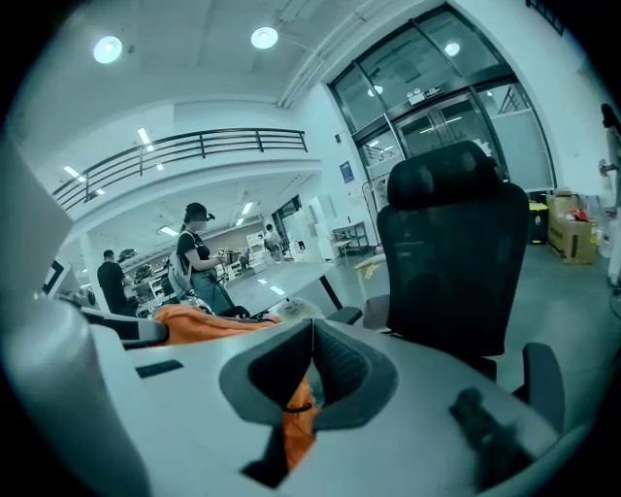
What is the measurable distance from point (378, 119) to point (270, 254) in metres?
3.291

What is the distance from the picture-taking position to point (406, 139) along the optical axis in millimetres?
2128

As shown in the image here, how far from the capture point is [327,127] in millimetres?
2957

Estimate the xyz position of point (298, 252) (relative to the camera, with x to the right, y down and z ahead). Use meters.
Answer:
(-0.579, 0.178, 5.328)

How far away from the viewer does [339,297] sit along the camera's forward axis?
1.971 m

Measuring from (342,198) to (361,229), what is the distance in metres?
0.906

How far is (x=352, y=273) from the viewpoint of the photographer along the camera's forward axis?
2614 mm

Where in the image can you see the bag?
(210, 326)

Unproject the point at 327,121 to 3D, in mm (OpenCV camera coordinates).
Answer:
(319, -3044, 2891)

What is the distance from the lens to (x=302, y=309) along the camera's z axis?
1.094 metres

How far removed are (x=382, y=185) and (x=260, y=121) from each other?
332.1cm

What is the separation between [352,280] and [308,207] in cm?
249.5

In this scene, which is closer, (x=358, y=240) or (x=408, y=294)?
(x=408, y=294)

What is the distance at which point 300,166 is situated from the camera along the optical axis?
10.935 feet

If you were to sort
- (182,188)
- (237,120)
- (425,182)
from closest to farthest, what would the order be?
(425,182) → (182,188) → (237,120)

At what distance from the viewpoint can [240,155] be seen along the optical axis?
8.449ft

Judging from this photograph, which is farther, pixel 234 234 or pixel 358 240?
pixel 234 234

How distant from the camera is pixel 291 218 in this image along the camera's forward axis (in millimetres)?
5015
